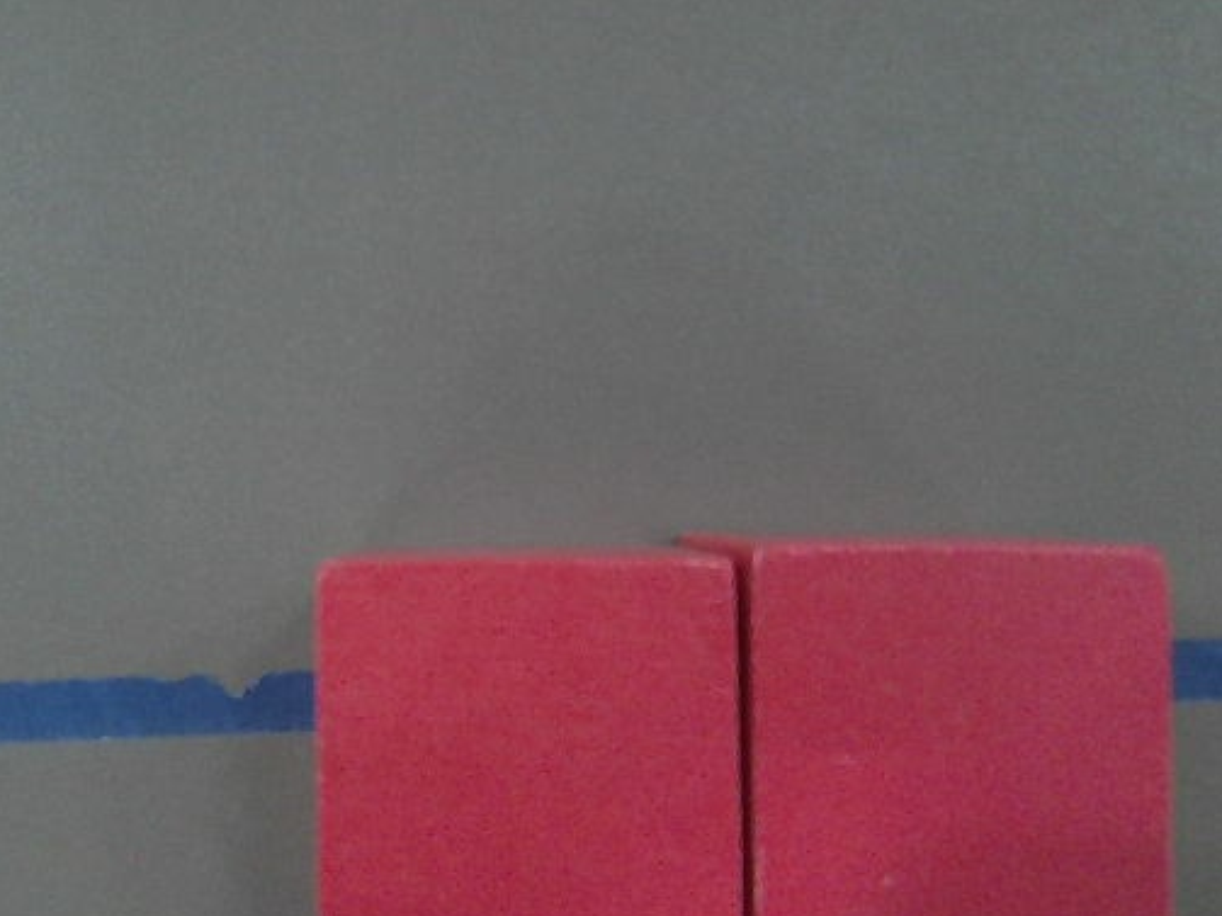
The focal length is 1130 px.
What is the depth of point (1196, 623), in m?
0.186
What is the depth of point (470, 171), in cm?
18.7
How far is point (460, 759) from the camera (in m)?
0.135
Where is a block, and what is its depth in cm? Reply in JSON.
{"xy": [530, 708], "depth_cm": 13.6}
